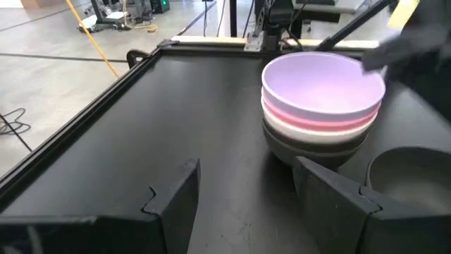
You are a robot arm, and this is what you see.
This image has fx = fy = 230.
<question>In the displayed image, does the lavender bowl at column 318, row 87 lie down or up relative to the black bowl at column 329, row 155?</question>
<answer>Up.</answer>
<question>Is the claw left of the black bowl at column 329, row 155? Return a boolean.</question>
<answer>True</answer>
<question>In camera-relative terms, what left/right, up/down and forward/back movement carries the white bowl at column 313, row 137 to the position of the black bowl at column 329, row 155? Measure in centimetres.</question>
<answer>Right by 2.6 cm, down by 2.4 cm and forward by 1.7 cm.</answer>
<question>The lavender bowl at column 318, row 87 left of the hand? Return a boolean.</question>
<answer>False</answer>
